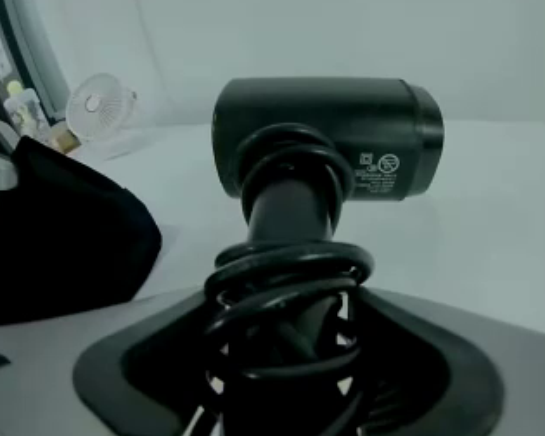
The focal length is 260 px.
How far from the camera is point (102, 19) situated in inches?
19.47

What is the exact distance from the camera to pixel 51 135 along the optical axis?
21.89 inches

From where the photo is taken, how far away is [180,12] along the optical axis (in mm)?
444

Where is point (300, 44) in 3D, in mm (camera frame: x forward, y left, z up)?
(435, -52, 338)

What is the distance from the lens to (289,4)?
15.11 inches

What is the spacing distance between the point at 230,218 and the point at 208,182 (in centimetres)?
9.6

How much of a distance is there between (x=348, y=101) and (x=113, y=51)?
743 mm

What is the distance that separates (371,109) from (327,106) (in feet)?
0.076

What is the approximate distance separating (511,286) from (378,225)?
12.2cm

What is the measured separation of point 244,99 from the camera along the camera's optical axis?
0.126 metres

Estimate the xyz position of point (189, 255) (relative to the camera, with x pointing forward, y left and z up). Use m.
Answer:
(0.267, 0.085, -0.039)

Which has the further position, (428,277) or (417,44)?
(417,44)

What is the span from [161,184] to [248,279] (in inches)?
13.57

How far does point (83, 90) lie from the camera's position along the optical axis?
463 millimetres

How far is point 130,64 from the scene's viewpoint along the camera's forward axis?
572 mm

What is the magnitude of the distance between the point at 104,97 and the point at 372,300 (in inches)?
23.70

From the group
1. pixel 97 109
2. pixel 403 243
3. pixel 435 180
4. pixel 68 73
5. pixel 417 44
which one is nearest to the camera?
pixel 403 243

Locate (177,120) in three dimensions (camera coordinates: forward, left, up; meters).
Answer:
(0.653, 0.262, 0.257)

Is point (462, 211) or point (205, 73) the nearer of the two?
point (462, 211)

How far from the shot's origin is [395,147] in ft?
0.404

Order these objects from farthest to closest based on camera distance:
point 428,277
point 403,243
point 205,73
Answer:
point 205,73 > point 403,243 > point 428,277

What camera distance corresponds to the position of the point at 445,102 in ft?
1.433

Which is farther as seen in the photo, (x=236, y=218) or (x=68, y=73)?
(x=68, y=73)
